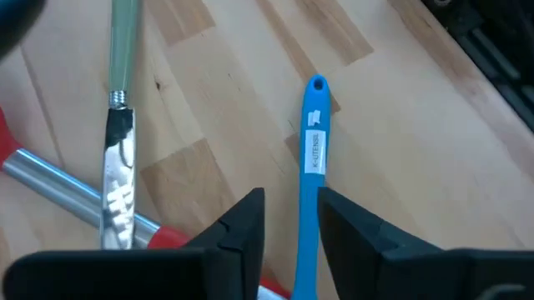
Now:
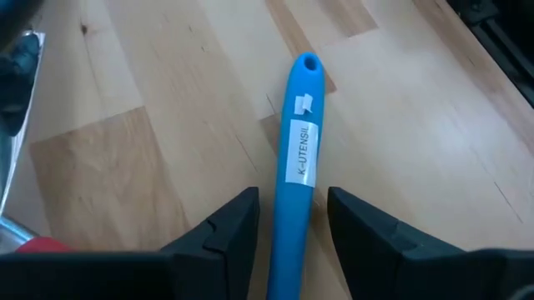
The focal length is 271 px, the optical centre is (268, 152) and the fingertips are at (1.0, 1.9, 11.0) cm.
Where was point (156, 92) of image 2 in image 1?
[211, 127]
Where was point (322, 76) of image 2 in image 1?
[327, 93]
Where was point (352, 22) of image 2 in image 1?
[352, 50]
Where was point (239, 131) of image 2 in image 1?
[272, 149]
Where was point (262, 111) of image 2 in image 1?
[286, 133]
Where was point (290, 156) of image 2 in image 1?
[307, 156]
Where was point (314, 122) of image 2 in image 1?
[322, 129]
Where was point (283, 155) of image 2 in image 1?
[302, 157]
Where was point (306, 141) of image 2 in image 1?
[317, 143]
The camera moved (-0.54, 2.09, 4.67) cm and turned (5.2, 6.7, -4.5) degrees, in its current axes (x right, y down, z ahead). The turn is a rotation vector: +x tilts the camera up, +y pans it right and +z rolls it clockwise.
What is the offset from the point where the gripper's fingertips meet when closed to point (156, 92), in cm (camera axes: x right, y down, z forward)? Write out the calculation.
In image 1: (211, 127)
Lens distortion: small
With the camera's turn undone = (211, 127) rotated by (-5.2, -6.7, 4.5) degrees = (179, 145)
Shift in y = 145 - 92 = 53 px
Pixels from centre = 145 - 152 = -7 px
Depth = (focal length · move down - pixels from centre · move ahead) / shift = (271 · 2.09 - (-7) · 4.67) / 53 = (566.39 - (-32.69)) / 53 = 599.08 / 53 = 11.3 cm
Right of the camera = (x - centre x) · depth / focal length = (156 - 268) · 11.3 / 271 = -4.7 cm
Down from the camera = (y - centre y) · depth / focal length = (92 - 152) · 11.3 / 271 = -2.5 cm
From the fingertips = (right, down, depth) - fingertips = (-4.7, -2.5, 11.3) - (1.0, 1.9, 11.0) = (-5.7, -4.4, 0.3) cm
Would closing now pinch that exact spot? no
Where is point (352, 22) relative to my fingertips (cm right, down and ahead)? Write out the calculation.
In image 1: (352, 50)
Lens distortion: small
With the camera's turn undone = (352, 50) rotated by (-5.2, -6.7, 4.5) degrees = (323, 85)
Shift in y = 85 - 22 = 63 px
Pixels from centre = 85 - 152 = -67 px
Depth = (focal length · move down - pixels from centre · move ahead) / shift = (271 · 2.09 - (-67) · 4.67) / 63 = (566.39 - (-312.89)) / 63 = 879.28 / 63 = 14.0 cm
Right of the camera = (x - centre x) · depth / focal length = (352 - 268) · 14.0 / 271 = 4.3 cm
Down from the camera = (y - centre y) · depth / focal length = (22 - 152) · 14.0 / 271 = -6.7 cm
From the fingertips = (right, down, depth) - fingertips = (4.3, -6.7, 14.0) - (1.0, 1.9, 11.0) = (3.3, -8.6, 3.0) cm
Would closing now pinch that exact spot? no
